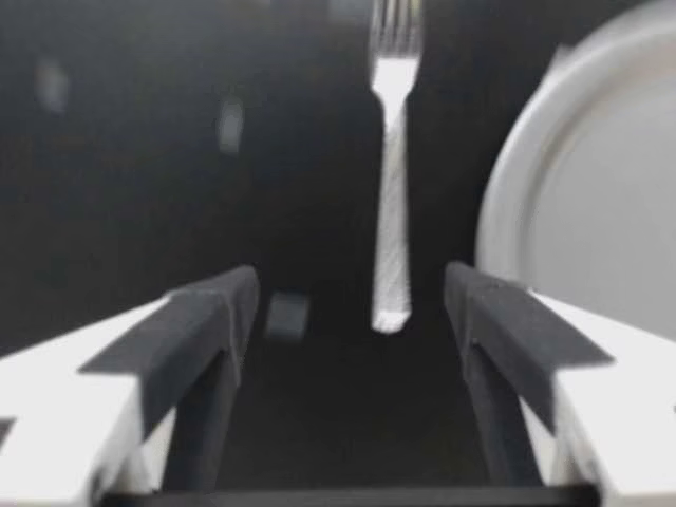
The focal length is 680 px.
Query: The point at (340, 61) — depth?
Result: Around 32.4 cm.
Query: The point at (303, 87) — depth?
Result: Around 32.4 cm.
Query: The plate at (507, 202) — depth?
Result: Around 33.4 cm.
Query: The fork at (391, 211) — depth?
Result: Around 33.2 cm.
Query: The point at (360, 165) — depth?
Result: Around 32.9 cm.
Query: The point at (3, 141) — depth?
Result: Around 32.2 cm.
